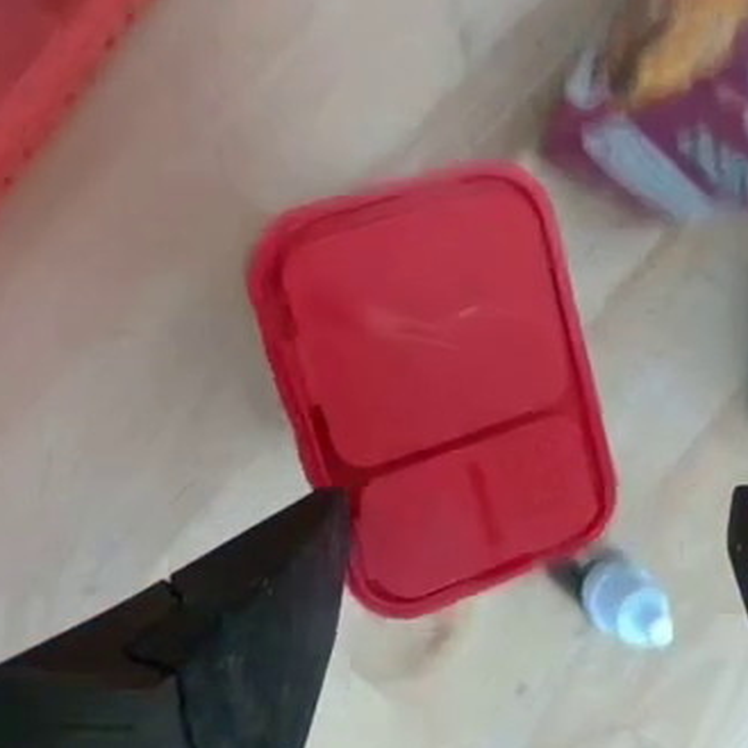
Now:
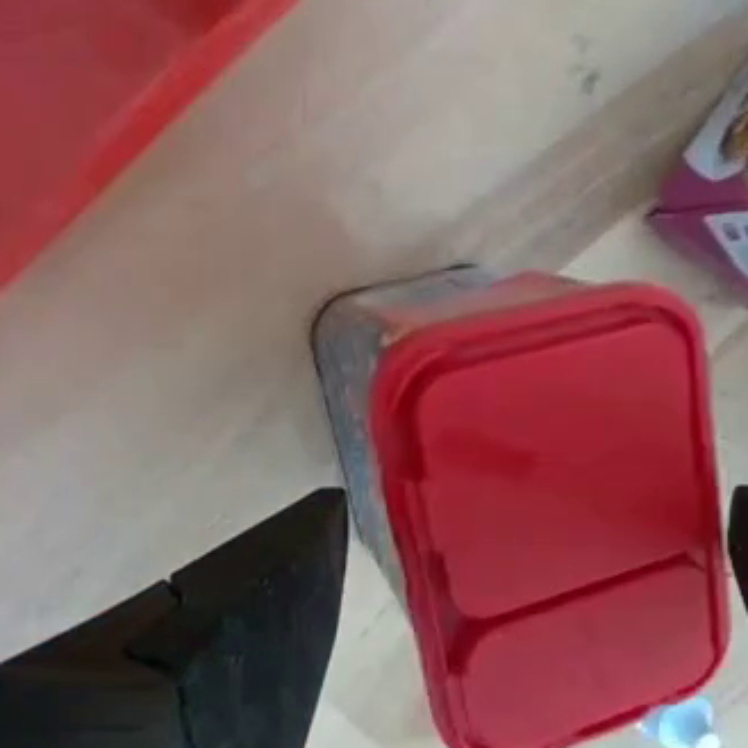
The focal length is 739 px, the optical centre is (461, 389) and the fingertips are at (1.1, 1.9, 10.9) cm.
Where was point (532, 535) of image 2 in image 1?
[402, 393]
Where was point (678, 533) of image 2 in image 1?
[550, 383]
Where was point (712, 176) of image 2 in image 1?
[585, 104]
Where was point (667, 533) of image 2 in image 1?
[539, 382]
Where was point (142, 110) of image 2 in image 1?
[33, 91]
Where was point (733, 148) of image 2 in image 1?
[599, 76]
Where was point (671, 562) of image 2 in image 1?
[549, 411]
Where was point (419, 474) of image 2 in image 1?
[292, 333]
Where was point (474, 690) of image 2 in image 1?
[366, 535]
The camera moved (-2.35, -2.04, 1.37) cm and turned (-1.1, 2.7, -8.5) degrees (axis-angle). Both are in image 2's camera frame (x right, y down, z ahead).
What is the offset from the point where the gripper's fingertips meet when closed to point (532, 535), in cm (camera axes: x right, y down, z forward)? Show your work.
Same point in image 1: (402, 393)
Lens distortion: small
Corrected for the turn = (402, 393) rotated by (1.1, -2.7, 8.5) degrees = (368, 367)
Disparity in y = 367 − 535 = -168 px
Pixels from centre = 367 − 389 = -22 px
Depth = (focal length × move down − pixels from centre × move ahead) / disparity = (739 × (-2.04) − (-22) × 1.37) / (-168) = (-1507.56 − (-30.14)) / (-168) = -1477.42 / (-168) = 8.8 cm
Right of the camera = (x − centre x) × depth / focal length = (532 − 461) × 8.8 / 739 = 0.8 cm
Down from the camera = (y − centre y) × depth / focal length = (535 − 389) × 8.8 / 739 = 1.7 cm
Offset = (right, down, depth) − fingertips = (0.8, 1.7, 8.8) − (1.1, 1.9, 10.9) = (-0.3, -0.2, -2.1) cm
Between the fingers? yes
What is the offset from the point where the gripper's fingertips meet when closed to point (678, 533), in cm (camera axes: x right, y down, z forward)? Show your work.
Same point in image 1: (550, 383)
Lens distortion: small
Corrected for the turn = (550, 383) rotated by (1.1, -2.7, 8.5) degrees = (516, 380)
Disparity in x = 516 − 678 = -162 px
Pixels from centre = 516 − 461 = 55 px
Depth = (focal length × move right − pixels from centre × move ahead) / disparity = (739 × (-2.35) − 55 × 1.37) / (-162) = (-1736.65 − 75.35) / (-162) = -1812 / (-162) = 11.2 cm
Right of the camera = (x − centre x) × depth / focal length = (678 − 461) × 11.2 / 739 = 3.3 cm
Down from the camera = (y − centre y) × depth / focal length = (533 − 389) × 11.2 / 739 = 2.2 cm
Offset = (right, down, depth) − fingertips = (3.3, 2.2, 11.2) − (1.1, 1.9, 10.9) = (2.2, 0.3, 0.3) cm
Between the fingers? maybe
